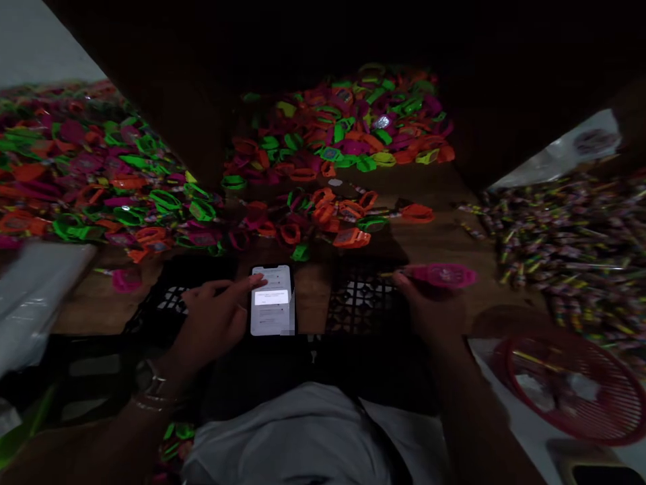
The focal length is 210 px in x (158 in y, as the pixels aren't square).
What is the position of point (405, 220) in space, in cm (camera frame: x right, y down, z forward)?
(15.6, -5.6, 43.4)

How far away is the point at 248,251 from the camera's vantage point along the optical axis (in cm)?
38.3

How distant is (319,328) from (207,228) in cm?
30.0

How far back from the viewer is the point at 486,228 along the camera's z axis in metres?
0.445

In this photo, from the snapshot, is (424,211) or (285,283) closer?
(285,283)

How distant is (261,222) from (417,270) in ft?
0.874

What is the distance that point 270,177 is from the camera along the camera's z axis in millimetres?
468

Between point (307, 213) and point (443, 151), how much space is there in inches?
15.04

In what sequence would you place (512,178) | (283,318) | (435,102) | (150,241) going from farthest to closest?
1. (435,102)
2. (512,178)
3. (150,241)
4. (283,318)

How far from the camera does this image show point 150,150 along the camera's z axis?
14.87 inches

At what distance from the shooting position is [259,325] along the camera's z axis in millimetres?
311

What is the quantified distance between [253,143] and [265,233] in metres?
0.276

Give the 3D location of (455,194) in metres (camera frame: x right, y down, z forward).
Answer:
(0.280, -0.135, 0.498)

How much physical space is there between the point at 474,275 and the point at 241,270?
325 millimetres

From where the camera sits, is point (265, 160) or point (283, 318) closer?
point (283, 318)

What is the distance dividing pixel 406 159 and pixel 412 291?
0.431 metres

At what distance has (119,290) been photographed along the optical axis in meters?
0.322

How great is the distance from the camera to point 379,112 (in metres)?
0.505

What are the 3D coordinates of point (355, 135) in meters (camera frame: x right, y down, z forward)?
(0.071, -0.330, 0.507)

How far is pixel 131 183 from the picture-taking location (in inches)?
14.28

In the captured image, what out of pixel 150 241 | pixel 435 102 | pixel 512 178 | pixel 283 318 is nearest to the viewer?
pixel 283 318

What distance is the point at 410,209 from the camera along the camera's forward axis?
0.449m

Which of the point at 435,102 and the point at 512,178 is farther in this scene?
the point at 435,102
